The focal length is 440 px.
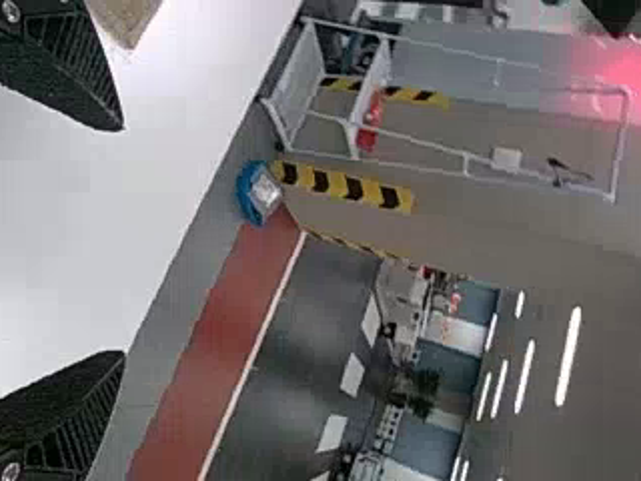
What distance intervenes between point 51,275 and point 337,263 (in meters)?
4.05

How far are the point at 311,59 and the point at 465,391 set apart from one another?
1267.4 cm

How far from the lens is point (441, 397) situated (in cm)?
1312.1

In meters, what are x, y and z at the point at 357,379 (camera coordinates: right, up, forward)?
(0.623, -2.389, 7.509)

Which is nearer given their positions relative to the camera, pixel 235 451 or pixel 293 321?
pixel 235 451

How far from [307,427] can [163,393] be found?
3326 mm

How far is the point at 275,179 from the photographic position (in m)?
2.44

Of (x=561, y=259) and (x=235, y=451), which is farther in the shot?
(x=235, y=451)

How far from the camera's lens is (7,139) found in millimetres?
275

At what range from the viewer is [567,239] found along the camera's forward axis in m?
1.95

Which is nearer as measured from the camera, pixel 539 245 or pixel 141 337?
pixel 141 337

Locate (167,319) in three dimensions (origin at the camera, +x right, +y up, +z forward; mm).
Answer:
(-698, -360, 1940)

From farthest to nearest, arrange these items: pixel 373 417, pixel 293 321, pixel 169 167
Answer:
pixel 373 417, pixel 293 321, pixel 169 167

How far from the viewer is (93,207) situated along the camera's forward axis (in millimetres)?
355

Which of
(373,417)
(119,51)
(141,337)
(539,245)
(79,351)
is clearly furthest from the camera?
(373,417)

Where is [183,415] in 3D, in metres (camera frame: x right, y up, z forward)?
(-0.744, -0.948, 2.308)

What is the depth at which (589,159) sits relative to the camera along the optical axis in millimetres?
2094

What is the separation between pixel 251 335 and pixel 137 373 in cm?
107.1

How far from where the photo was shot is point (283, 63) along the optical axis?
7.275ft

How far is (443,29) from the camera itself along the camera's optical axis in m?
2.63

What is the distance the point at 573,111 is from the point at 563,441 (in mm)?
4353

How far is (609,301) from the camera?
92.06 inches

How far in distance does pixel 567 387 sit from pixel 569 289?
3888mm
